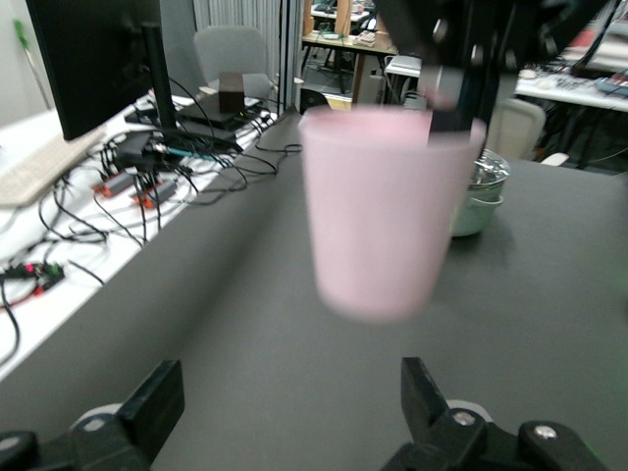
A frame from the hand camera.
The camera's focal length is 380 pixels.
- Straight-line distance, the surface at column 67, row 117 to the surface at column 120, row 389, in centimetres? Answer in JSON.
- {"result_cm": 54.4}
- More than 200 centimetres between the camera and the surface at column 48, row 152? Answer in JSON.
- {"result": false}
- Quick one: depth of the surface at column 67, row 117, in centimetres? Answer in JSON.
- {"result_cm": 73.7}
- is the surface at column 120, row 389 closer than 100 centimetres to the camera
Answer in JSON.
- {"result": true}
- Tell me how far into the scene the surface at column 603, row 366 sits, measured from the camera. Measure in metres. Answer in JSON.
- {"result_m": 0.607}
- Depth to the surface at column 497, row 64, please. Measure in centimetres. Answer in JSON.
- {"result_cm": 25.0}
